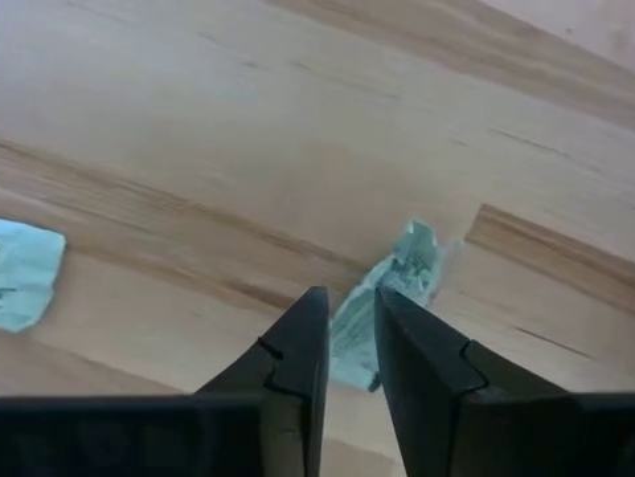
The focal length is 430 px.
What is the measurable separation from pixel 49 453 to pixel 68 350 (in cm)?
10.8

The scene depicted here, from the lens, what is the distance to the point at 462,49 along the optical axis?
0.339ft

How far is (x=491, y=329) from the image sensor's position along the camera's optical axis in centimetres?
12.5

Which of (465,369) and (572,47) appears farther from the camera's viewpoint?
(572,47)

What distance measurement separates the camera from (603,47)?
102 millimetres

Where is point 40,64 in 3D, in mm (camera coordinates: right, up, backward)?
(-69, 43, -106)

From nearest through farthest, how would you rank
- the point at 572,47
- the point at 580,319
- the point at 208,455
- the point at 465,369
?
the point at 208,455 → the point at 465,369 → the point at 572,47 → the point at 580,319

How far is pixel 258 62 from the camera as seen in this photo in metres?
0.10

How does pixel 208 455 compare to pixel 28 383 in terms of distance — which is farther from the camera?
pixel 28 383

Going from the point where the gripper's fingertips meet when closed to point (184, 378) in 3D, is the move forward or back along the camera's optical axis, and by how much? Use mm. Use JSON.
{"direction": "forward", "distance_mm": 22}

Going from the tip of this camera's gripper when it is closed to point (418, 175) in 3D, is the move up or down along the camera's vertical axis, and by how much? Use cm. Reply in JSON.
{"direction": "up", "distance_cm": 3.4}

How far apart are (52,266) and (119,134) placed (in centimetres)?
4.2

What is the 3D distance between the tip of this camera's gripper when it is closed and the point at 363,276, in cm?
1.4

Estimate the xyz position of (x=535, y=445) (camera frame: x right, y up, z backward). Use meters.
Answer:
(0.023, -0.022, -0.046)

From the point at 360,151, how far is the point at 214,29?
0.151 feet

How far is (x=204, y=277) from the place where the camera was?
122 millimetres

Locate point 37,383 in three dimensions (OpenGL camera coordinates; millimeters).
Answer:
(-87, -45, -133)

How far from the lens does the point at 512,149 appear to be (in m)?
0.11

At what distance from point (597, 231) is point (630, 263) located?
0.01 m

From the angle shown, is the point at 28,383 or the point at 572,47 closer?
the point at 572,47

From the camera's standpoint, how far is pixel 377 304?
0.368 ft

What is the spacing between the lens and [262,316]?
125mm

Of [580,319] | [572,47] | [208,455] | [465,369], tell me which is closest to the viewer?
[208,455]

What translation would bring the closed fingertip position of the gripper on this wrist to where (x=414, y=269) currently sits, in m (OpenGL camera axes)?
(0.016, 0.009, -0.009)

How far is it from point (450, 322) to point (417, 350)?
0.05 m

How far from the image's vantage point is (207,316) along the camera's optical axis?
0.12 meters

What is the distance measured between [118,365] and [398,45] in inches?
4.71
